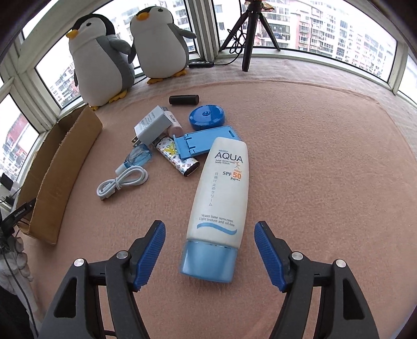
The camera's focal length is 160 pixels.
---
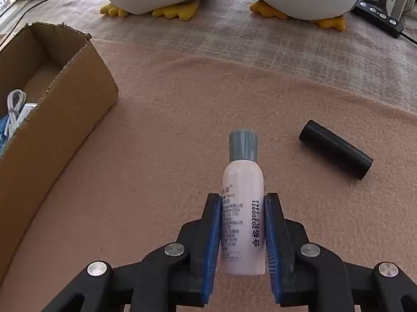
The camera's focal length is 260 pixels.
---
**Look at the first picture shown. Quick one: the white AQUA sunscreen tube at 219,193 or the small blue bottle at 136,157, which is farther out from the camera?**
the small blue bottle

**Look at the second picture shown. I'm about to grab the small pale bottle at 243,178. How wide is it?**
0.018 meters

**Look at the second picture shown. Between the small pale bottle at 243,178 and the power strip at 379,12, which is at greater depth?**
the power strip

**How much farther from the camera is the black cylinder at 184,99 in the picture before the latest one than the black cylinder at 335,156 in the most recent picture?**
0.084 meters

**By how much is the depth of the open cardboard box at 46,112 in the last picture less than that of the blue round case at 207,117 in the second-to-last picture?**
0.071 meters

